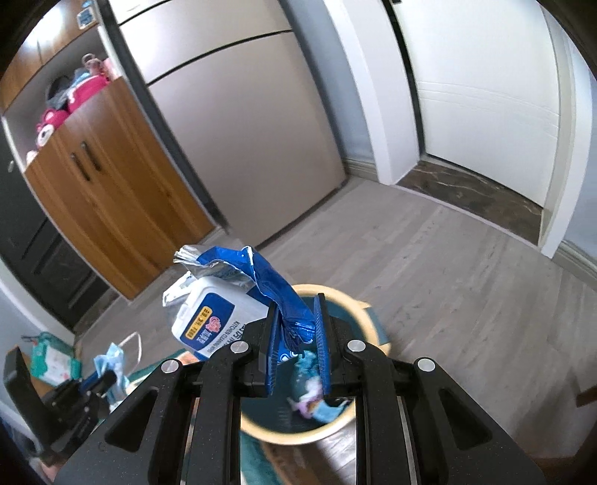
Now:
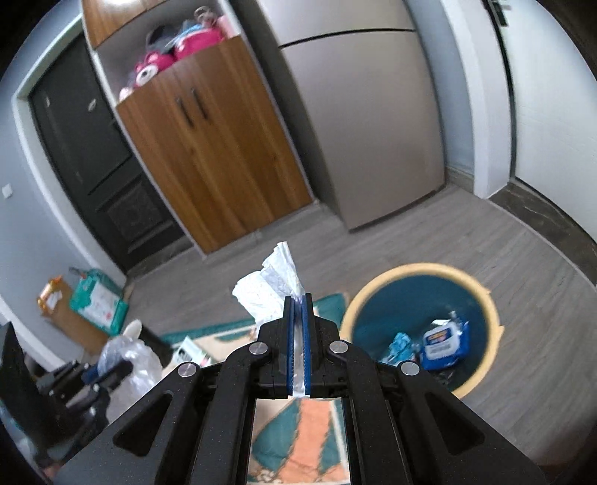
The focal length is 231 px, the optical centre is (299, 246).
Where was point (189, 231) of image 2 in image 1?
[110, 282]
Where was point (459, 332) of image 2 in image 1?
hidden
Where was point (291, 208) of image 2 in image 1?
[195, 239]
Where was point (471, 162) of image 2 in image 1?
[369, 151]
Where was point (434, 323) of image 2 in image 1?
hidden
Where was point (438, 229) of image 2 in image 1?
[341, 229]
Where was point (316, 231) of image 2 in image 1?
hidden
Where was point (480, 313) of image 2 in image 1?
[360, 330]
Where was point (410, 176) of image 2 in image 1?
[304, 181]
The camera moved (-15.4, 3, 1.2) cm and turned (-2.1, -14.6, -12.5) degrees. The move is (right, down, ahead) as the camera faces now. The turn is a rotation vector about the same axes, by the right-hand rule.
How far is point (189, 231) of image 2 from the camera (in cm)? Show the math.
Same point in image 1: (110, 282)
Lens distortion: too large to triangulate
Estimated depth ≈ 97.8 cm
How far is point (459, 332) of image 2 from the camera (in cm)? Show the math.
Same point in image 1: hidden, so can't triangulate
Estimated depth ≈ 31.5 cm
